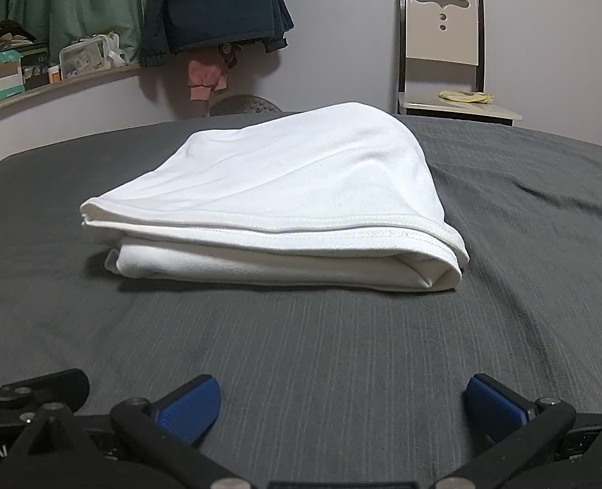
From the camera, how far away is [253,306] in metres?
0.19

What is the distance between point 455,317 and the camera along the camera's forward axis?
172 millimetres

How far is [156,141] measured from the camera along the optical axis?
564 mm

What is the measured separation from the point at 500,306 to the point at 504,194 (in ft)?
0.56

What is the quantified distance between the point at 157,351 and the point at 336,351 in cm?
8.4

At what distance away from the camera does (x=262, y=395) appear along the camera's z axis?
5.58 inches

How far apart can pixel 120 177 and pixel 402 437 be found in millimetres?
427

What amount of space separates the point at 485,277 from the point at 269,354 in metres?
0.13

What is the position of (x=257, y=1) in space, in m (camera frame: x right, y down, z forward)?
(-0.189, -0.929, 1.252)

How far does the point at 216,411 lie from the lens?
5.18 inches

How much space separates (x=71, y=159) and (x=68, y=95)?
65.1cm

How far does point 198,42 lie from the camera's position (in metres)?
1.27

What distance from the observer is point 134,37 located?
4.073 feet

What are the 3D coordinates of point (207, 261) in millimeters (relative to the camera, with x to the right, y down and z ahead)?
(-50, 8, 201)

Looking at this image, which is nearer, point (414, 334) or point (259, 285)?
point (414, 334)

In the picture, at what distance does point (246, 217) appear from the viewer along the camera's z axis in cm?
20.4

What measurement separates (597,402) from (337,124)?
0.803 feet

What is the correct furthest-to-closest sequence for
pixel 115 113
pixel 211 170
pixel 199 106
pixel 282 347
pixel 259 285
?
1. pixel 199 106
2. pixel 115 113
3. pixel 211 170
4. pixel 259 285
5. pixel 282 347

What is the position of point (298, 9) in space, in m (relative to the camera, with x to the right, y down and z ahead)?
(-0.042, -1.094, 1.547)

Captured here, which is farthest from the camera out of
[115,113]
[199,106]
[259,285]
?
[199,106]

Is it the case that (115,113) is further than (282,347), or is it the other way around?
(115,113)

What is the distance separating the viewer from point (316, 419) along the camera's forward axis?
0.13 metres

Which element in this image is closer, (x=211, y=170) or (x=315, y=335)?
(x=315, y=335)
